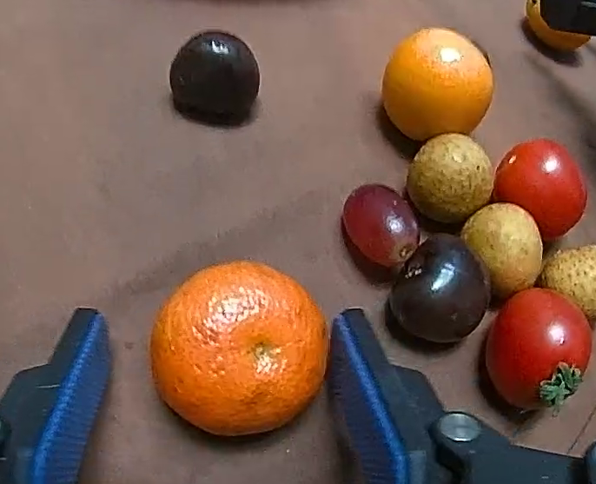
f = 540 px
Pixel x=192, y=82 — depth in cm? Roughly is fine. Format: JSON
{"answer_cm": 16}
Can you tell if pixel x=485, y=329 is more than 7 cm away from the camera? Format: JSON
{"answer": true}
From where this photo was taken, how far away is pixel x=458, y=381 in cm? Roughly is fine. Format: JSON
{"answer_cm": 15}
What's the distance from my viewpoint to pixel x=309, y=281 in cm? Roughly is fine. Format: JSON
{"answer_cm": 15}
